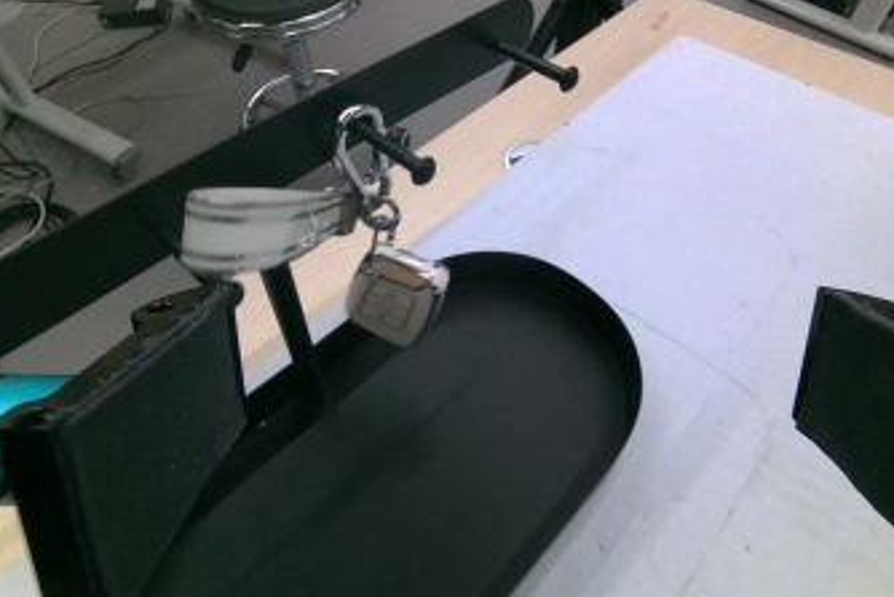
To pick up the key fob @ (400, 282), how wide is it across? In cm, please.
3.8 cm.
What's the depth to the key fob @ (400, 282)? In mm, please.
236 mm.
